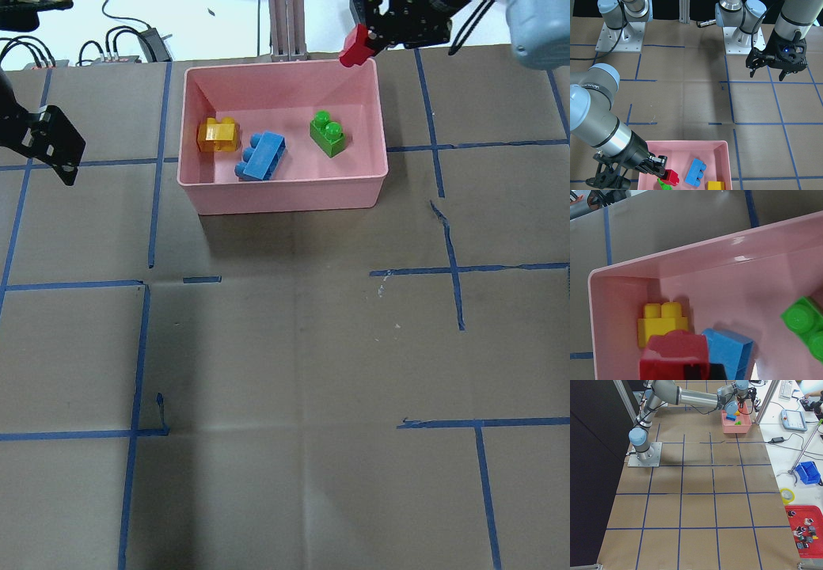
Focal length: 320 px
The vector from the surface at (605, 354) to the surface at (665, 379) has a length of 249 mm.
The distance from the camera to the surface at (814, 329) is 310 mm.
As the crow flies, the surface at (794, 292) to the surface at (798, 298) is 7 mm.
